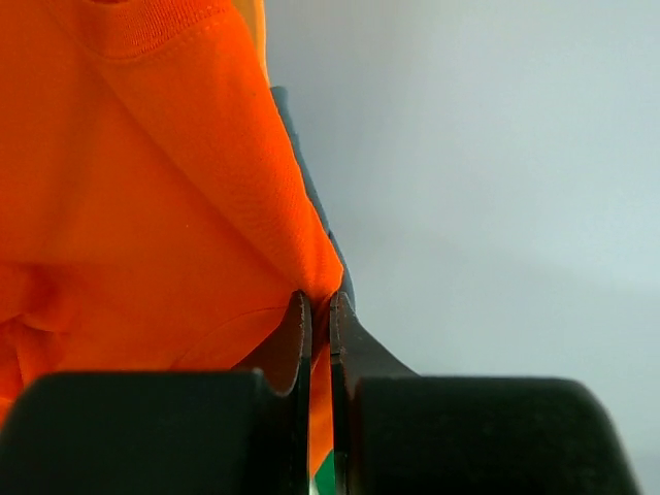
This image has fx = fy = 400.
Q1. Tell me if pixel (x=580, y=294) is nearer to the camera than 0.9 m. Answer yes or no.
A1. Yes.

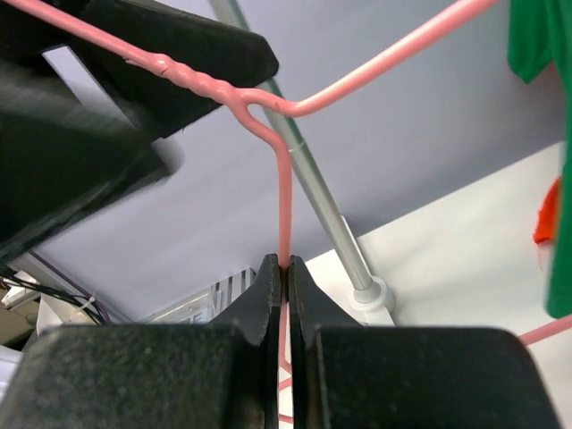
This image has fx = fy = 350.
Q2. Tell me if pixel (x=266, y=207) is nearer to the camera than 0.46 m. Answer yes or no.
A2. No.

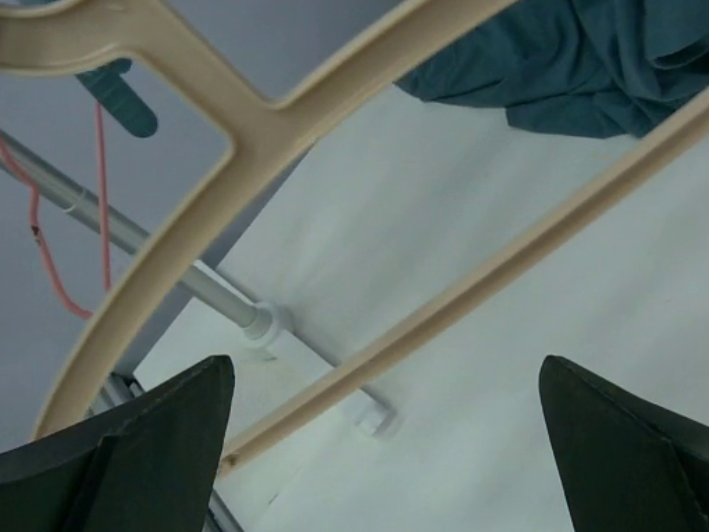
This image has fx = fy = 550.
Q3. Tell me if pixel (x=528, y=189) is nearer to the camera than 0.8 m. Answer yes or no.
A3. Yes.

